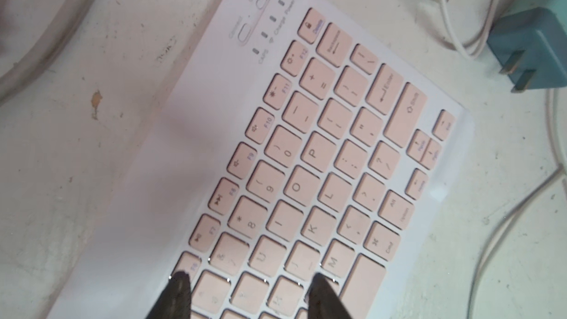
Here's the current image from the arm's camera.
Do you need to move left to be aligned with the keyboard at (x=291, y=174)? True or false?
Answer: False
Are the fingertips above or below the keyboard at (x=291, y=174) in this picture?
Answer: Below
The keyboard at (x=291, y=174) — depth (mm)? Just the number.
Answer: 146
